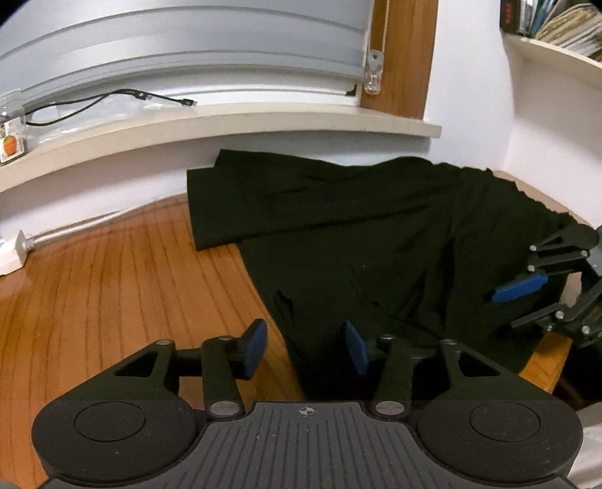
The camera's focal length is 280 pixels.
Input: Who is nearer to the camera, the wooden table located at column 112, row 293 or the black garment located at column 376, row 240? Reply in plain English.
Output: In this photo, of the wooden table located at column 112, row 293 and the black garment located at column 376, row 240, the one closer to the camera is the wooden table.
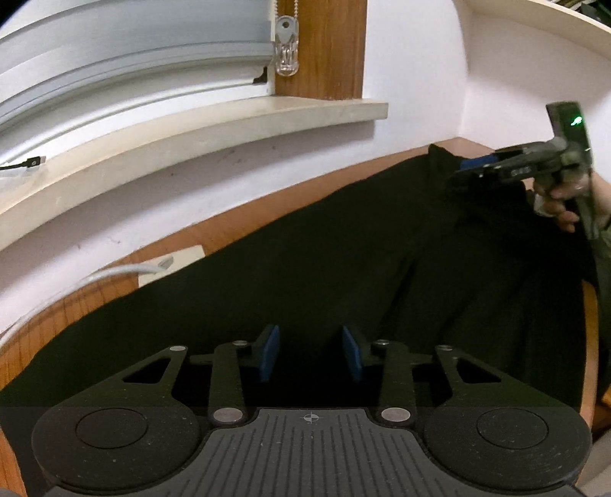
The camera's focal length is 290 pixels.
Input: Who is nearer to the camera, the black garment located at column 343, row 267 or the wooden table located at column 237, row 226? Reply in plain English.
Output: In this photo, of the black garment located at column 343, row 267 and the wooden table located at column 237, row 226, the one closer to the camera is the black garment.
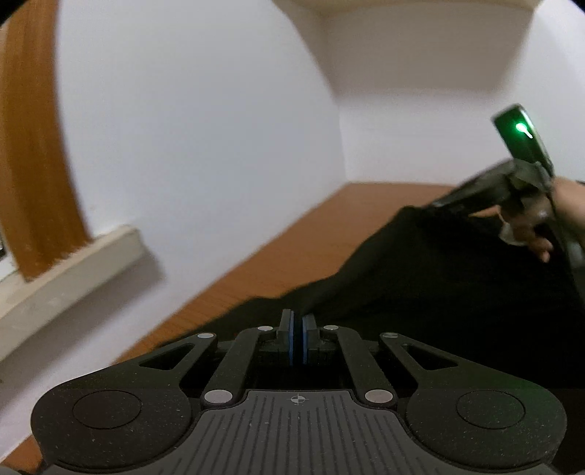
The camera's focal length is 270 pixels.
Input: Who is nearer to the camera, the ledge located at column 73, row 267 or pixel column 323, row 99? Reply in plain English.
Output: In this photo, of the ledge located at column 73, row 267 and pixel column 323, row 99, the one closer to the camera is the ledge located at column 73, row 267.
